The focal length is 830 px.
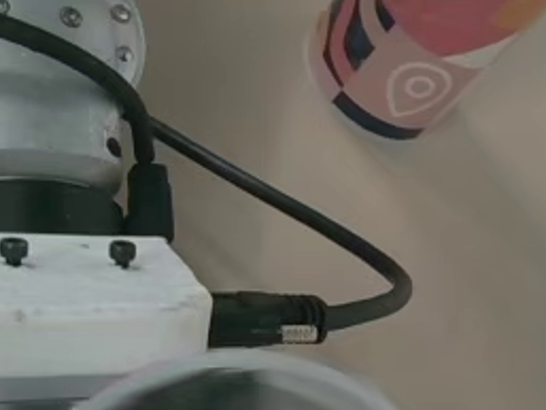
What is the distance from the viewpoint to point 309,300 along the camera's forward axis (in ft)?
0.615

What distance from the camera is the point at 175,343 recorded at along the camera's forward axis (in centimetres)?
16.2

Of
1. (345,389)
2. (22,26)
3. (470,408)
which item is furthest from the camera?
(470,408)

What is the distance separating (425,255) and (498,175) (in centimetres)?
6.4

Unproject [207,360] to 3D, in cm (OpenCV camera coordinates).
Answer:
(-0.7, 1.8, 9.6)

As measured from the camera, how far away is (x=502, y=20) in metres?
0.301

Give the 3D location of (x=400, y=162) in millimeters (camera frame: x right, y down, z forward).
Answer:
(53, -17, 347)

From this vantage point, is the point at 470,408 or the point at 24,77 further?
the point at 470,408

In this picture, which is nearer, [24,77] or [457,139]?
[24,77]

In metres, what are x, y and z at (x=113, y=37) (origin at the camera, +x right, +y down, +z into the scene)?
(-0.042, -0.044, 0.241)

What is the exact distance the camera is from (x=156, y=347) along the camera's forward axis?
160 mm

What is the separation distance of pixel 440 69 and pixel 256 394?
0.243 meters

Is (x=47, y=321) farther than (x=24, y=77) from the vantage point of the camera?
No

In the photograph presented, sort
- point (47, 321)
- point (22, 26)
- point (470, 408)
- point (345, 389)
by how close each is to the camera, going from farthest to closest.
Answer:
point (470, 408), point (22, 26), point (47, 321), point (345, 389)

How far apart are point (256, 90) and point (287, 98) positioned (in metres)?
0.013

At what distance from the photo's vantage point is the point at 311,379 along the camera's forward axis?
104 mm

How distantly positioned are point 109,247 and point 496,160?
23.5 centimetres

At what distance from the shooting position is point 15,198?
0.705 feet

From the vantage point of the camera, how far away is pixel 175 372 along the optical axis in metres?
0.092

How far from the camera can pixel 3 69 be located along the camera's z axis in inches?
8.75

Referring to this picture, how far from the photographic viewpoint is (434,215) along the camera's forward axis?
0.340 meters

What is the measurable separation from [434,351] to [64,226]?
0.151 meters

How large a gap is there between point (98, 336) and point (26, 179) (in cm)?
7.4
